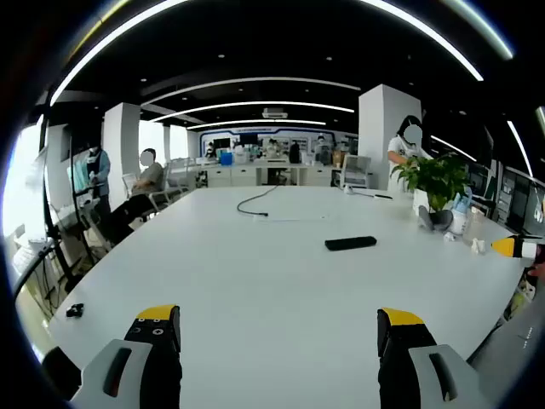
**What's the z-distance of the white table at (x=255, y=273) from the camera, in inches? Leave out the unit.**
13.5

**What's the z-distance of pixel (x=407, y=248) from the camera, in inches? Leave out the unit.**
16.2

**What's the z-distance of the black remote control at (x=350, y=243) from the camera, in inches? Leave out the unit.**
17.3

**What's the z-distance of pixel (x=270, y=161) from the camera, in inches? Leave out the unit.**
129.4

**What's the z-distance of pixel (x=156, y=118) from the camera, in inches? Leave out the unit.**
123.7

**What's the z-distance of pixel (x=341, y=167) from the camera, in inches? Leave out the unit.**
107.2

